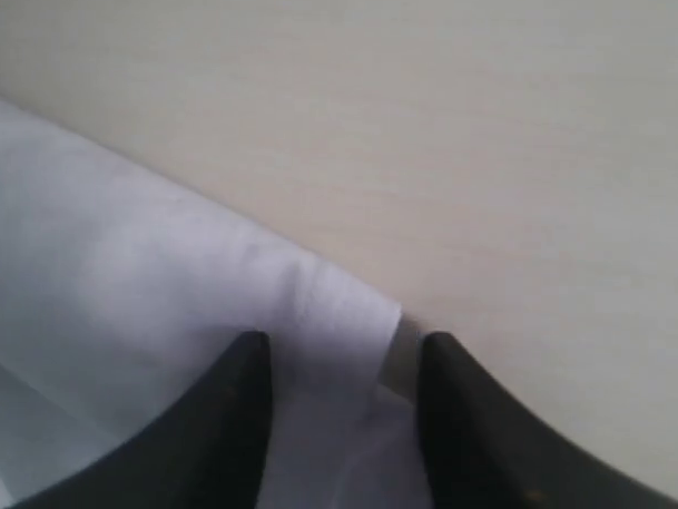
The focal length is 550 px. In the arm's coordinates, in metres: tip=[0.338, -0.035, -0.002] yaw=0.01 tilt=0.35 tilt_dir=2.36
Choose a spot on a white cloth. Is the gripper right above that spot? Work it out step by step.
White cloth: at (134, 264)
Going straight down, the gripper lands at: (342, 365)
Gap right in the image ≈ -0.051 m
Gap up in the image ≈ 0.020 m
Image right, in the arm's axes = (cos(yaw), sin(yaw)) = (cos(0.01), sin(0.01)) = (1.000, 0.010)
Image up, in the arm's axes = (-sin(yaw), cos(yaw)) = (-0.010, 1.000)
Move = gap right × image right + gap up × image up = -0.051 × (1.000, 0.010) + 0.020 × (-0.010, 1.000) = (-0.051, 0.019) m
Goal = tip + move = (0.338, -0.035) + (-0.051, 0.019) = (0.287, -0.016) m
Distance to move = √((-0.051)² + 0.019²) = 0.054 m
Lined up (within 0.02 m)? 0.054 ≥ 0.02, so no
